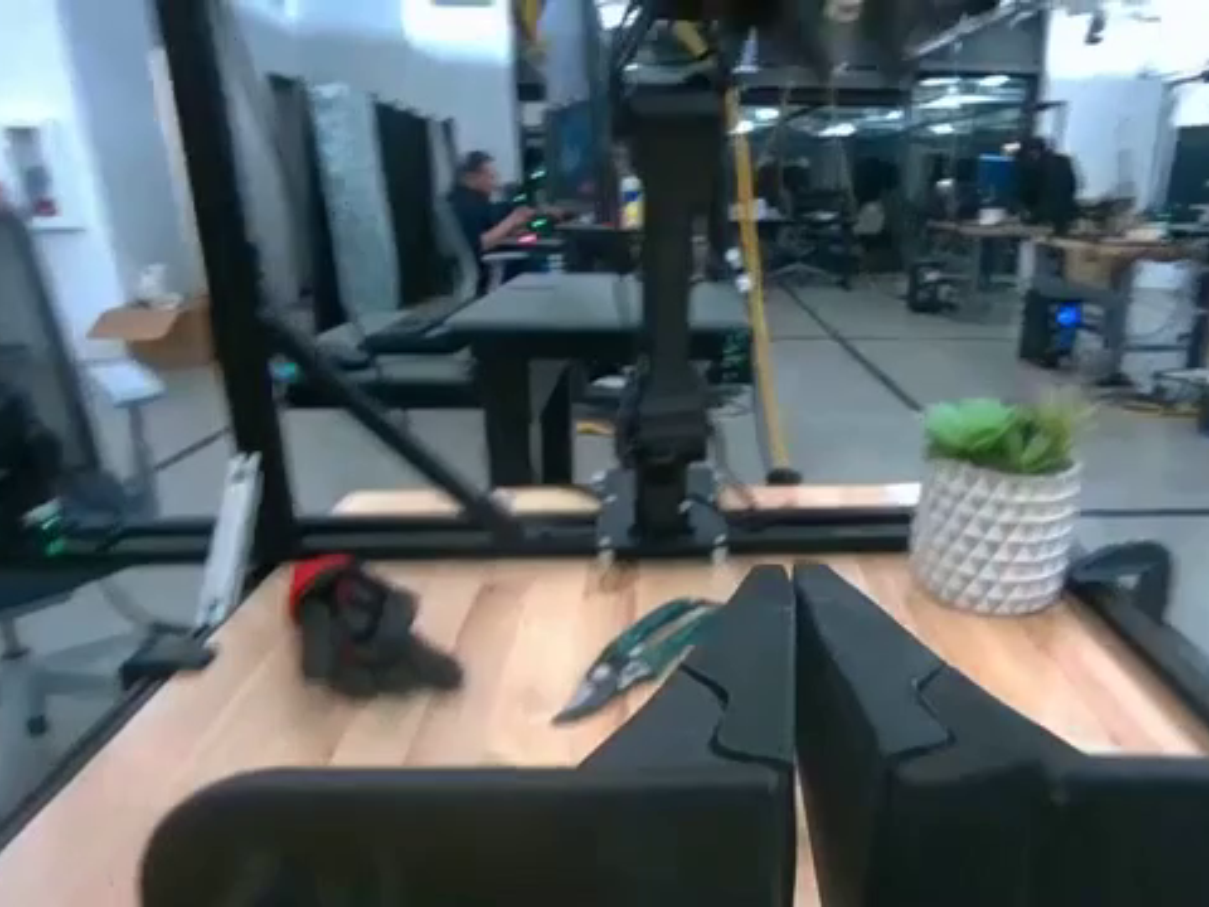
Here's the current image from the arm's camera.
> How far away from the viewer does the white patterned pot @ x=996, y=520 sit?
65.8 cm
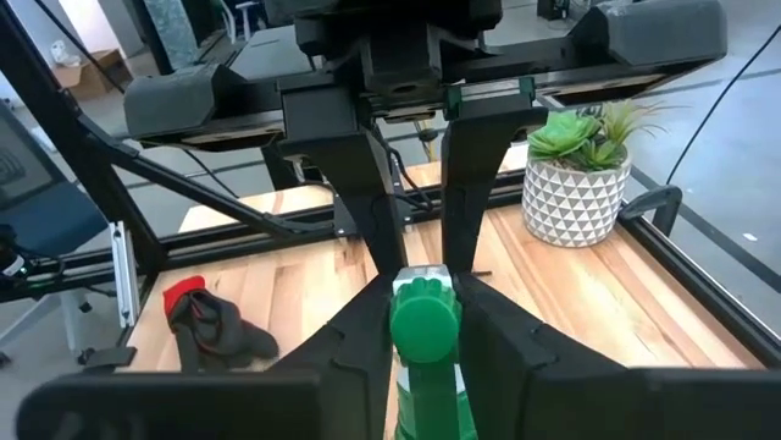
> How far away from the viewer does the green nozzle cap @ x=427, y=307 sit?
8.1 cm
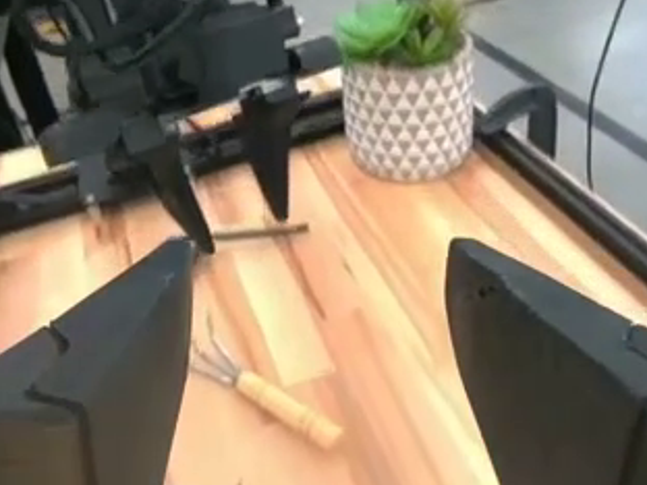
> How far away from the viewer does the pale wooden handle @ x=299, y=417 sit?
46.0 cm
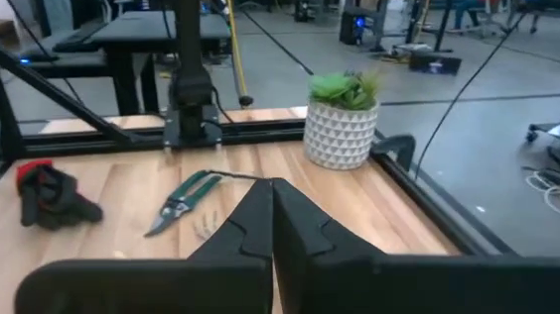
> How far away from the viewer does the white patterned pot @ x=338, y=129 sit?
58.0 cm
